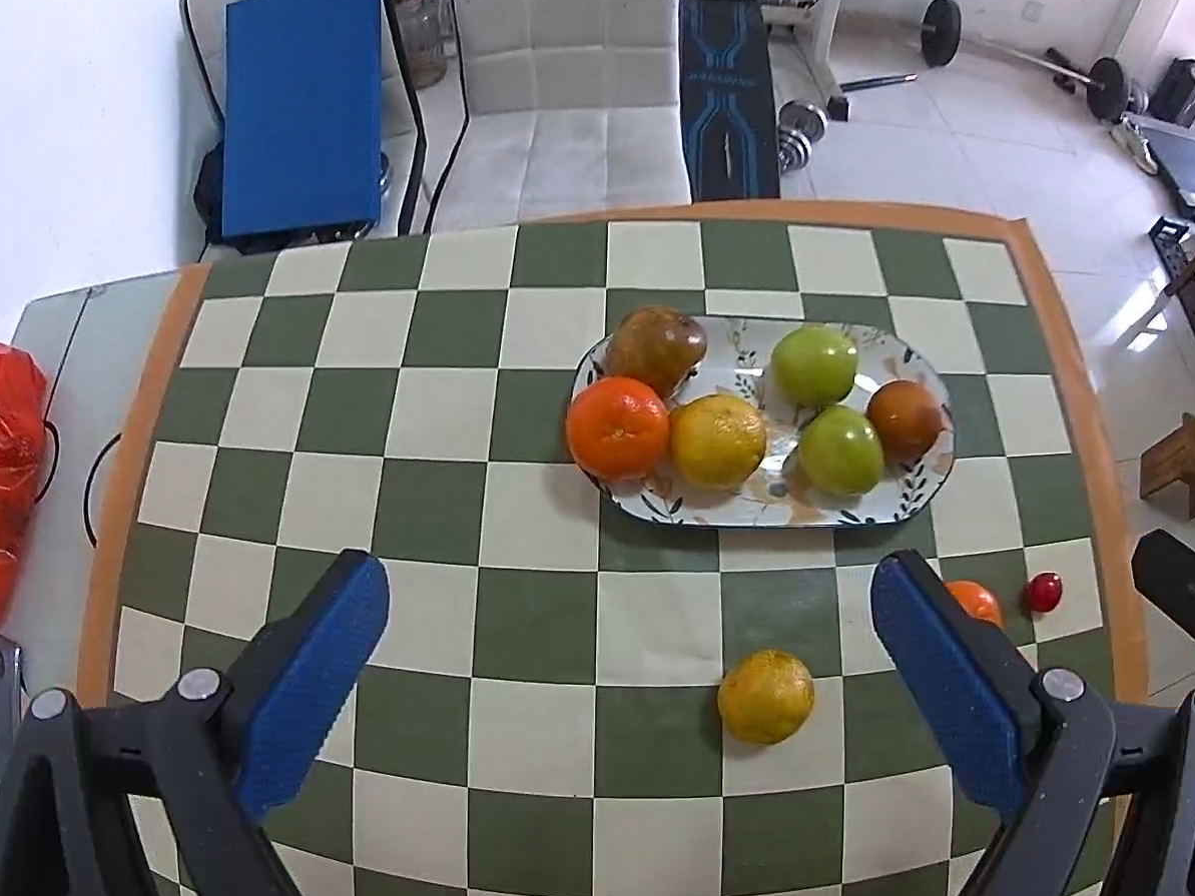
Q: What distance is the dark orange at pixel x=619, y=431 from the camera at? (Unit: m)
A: 0.37 meters, roughly.
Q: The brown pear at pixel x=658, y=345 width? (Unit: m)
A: Maybe 0.06 meters.
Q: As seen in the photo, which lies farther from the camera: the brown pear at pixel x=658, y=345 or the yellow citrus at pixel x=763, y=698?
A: The brown pear.
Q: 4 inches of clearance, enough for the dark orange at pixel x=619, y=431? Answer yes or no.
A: yes
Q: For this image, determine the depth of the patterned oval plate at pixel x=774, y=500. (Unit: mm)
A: The depth is 404 millimeters.
